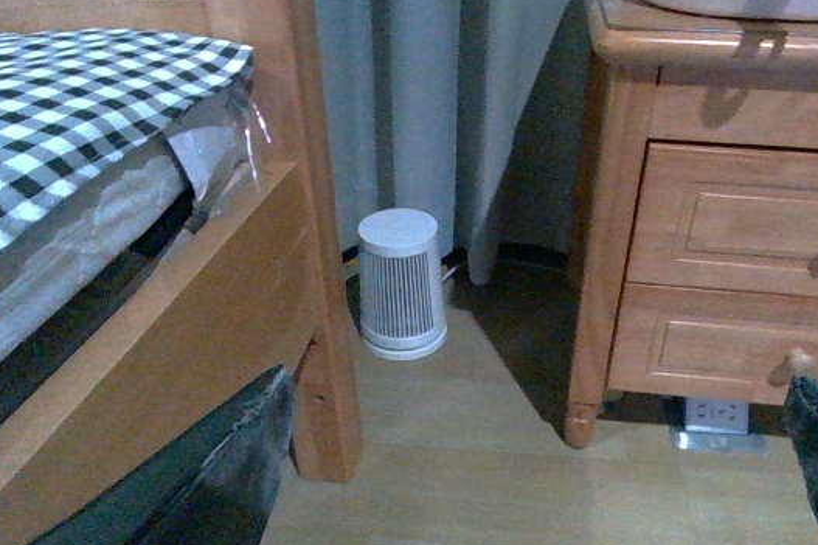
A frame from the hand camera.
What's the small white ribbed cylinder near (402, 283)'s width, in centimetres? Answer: 11.7 cm
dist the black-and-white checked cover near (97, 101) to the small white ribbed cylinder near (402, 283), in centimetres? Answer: 56.3 cm
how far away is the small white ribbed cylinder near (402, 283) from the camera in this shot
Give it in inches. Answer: 33.8 in
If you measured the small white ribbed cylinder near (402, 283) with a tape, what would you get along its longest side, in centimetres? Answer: 21.9 cm
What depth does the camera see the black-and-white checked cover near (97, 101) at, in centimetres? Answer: 31.1 cm
